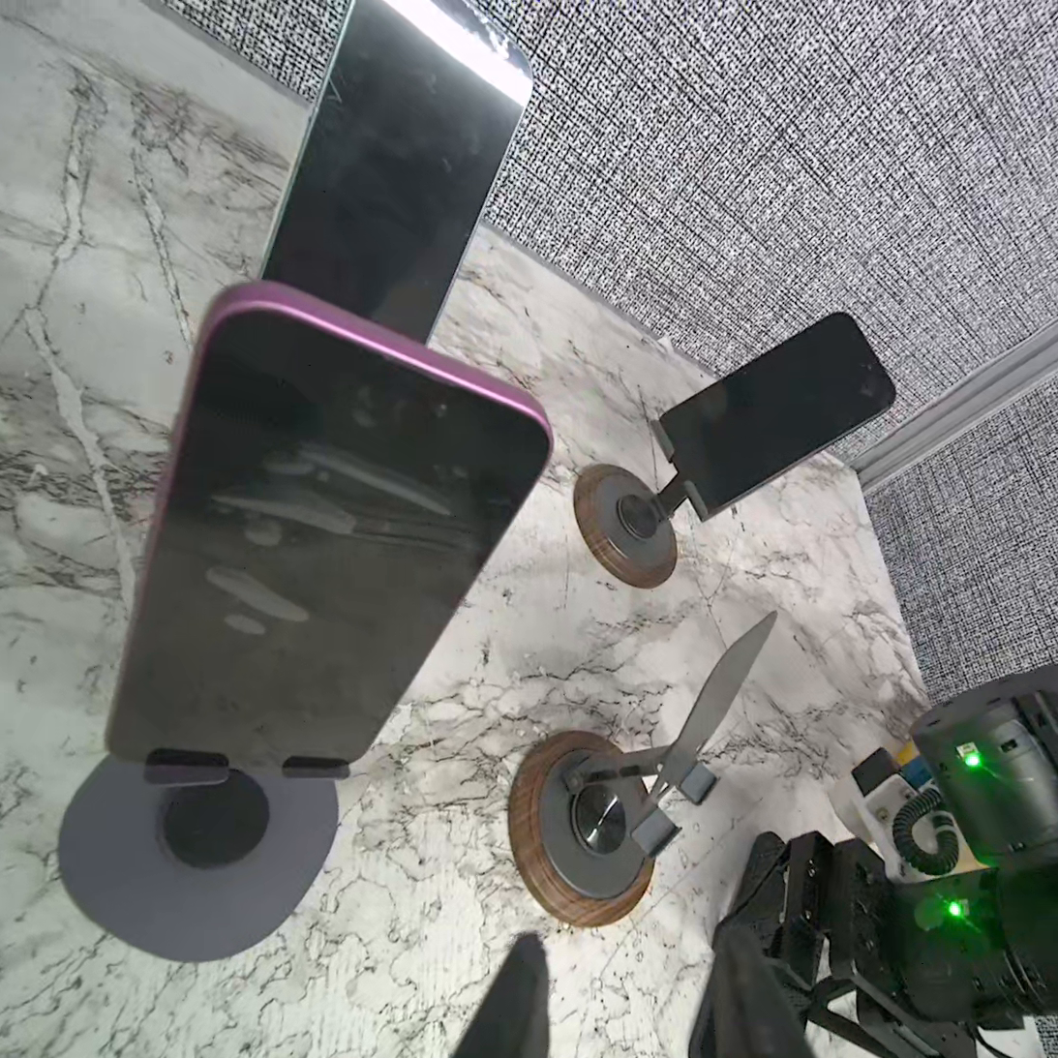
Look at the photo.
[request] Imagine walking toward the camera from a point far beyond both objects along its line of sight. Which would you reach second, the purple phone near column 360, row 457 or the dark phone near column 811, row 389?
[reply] the purple phone
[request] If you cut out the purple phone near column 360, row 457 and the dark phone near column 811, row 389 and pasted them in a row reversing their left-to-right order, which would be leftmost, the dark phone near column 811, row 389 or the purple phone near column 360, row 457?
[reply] the dark phone
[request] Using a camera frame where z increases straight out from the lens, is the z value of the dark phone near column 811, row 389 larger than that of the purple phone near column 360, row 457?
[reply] yes
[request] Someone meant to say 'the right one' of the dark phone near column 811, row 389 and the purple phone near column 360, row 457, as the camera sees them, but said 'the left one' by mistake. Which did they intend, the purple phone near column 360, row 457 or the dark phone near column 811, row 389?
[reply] the dark phone
